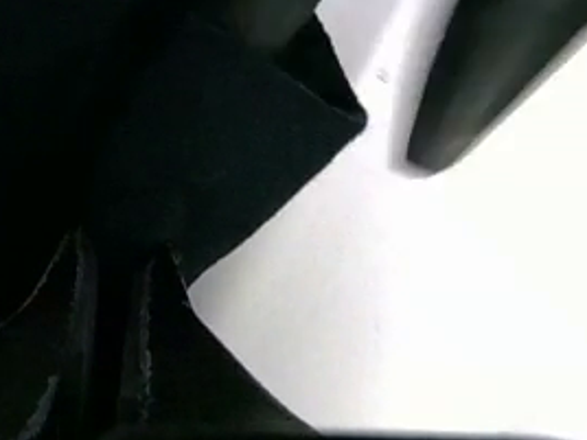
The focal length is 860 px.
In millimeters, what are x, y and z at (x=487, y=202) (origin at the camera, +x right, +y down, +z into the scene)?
(46, -5, 216)

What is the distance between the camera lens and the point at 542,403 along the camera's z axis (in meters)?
0.229

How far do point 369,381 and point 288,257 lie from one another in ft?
0.118

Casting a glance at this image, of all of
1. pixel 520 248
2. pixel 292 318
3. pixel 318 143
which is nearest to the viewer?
pixel 318 143

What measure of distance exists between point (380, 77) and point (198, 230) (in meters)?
0.067

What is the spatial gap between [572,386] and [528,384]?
0.053ft

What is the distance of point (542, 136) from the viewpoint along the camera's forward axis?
0.226 meters

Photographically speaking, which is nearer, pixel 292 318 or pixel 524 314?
pixel 292 318

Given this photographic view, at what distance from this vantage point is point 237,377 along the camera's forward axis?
0.089 metres

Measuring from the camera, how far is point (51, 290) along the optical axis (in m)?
0.112

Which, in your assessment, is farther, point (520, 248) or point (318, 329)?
point (520, 248)

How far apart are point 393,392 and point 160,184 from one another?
8.5 cm

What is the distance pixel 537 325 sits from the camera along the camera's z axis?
22.7 cm

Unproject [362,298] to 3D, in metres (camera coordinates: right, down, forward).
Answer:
(0.014, 0.017, 0.196)

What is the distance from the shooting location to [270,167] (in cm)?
15.2

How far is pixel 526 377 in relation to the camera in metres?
0.226

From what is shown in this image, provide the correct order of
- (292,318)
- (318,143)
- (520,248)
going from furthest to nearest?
(520,248)
(292,318)
(318,143)

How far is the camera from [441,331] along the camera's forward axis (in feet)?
0.686

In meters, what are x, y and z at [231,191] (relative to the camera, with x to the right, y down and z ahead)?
(-0.011, -0.005, 0.151)

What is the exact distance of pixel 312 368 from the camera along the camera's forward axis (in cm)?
18.9

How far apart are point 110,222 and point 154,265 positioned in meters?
0.020
